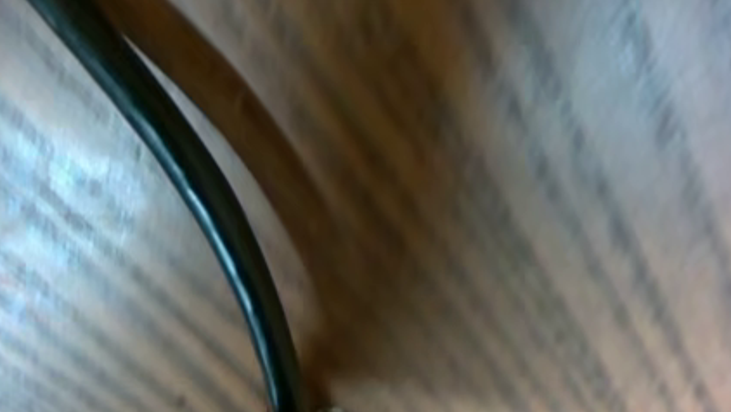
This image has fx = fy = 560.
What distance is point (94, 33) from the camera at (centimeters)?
5.6 cm

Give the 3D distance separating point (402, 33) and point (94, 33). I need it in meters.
0.032 m

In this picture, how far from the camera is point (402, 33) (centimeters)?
6.0 cm

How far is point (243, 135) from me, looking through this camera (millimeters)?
65 mm

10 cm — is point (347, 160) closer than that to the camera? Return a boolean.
true

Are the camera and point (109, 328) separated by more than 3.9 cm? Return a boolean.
true

